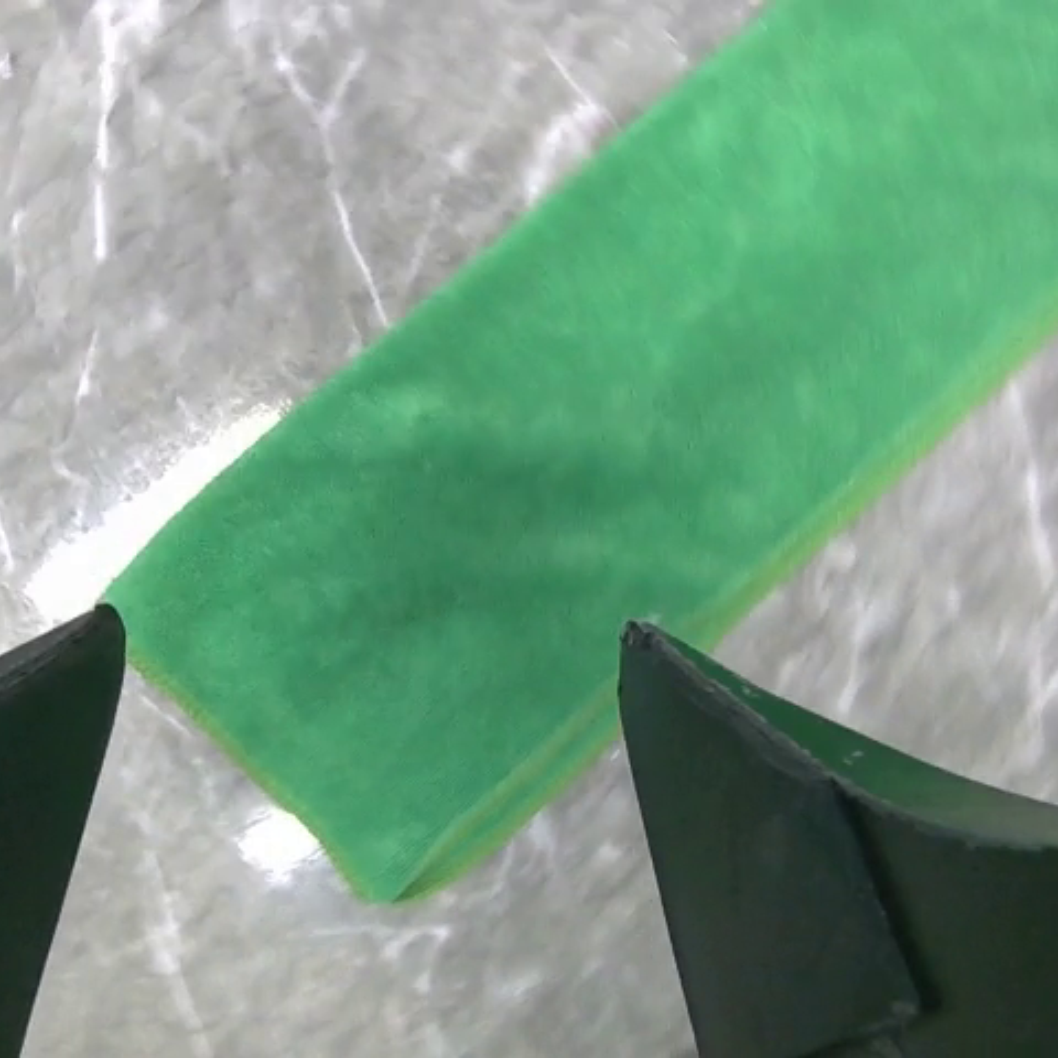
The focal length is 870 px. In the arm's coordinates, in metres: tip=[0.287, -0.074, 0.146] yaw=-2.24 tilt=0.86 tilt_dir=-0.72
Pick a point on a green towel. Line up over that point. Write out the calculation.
Green towel: at (710, 347)
Spot straight below the gripper: (363, 581)
Offset right in the image: about 0.116 m
Offset up in the image: about 0.079 m
Image right, in the arm's axes = (cos(yaw), sin(yaw)) = (cos(-2.24), sin(-2.24)) = (-0.620, -0.784)
Image up, in the arm's axes = (-sin(yaw), cos(yaw)) = (0.784, -0.620)
Move = offset right * image right + offset up * image up = 0.116 * (-0.620, -0.784) + 0.079 * (0.784, -0.620) = (-0.010, -0.140) m
Goal = tip + move = (0.287, -0.074) + (-0.010, -0.140) = (0.277, -0.214) m
Distance to move = sqrt((-0.010)^2 + (-0.140)^2) = 0.140 m
Lined up before moving (within 0.02 m)? 0.140 >= 0.02, so no
